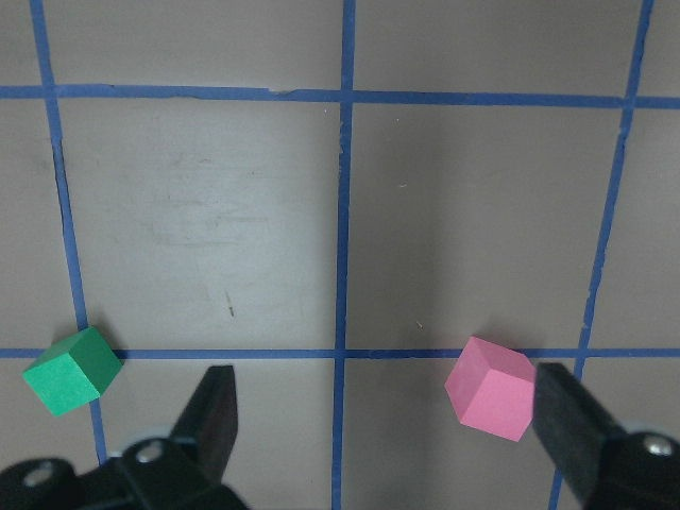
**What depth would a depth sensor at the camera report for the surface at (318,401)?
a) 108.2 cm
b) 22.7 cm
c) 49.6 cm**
c) 49.6 cm

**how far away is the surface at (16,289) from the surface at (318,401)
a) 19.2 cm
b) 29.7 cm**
b) 29.7 cm

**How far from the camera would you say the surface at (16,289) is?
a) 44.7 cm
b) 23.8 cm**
a) 44.7 cm

